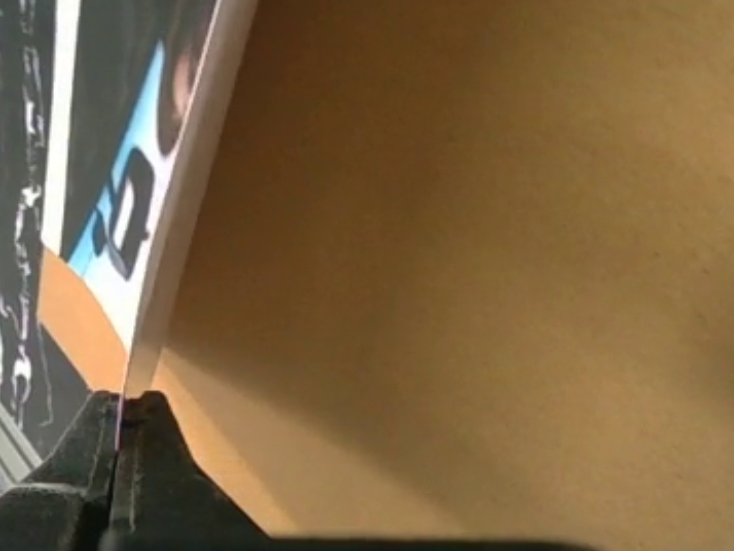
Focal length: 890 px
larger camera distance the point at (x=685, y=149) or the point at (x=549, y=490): The point at (x=549, y=490).
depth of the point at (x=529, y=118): 20.2 cm.
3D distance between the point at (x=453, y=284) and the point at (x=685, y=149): 6.4 cm.
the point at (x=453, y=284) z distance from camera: 22.5 cm.
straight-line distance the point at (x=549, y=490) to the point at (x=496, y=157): 7.6 cm.
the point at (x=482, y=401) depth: 22.3 cm.
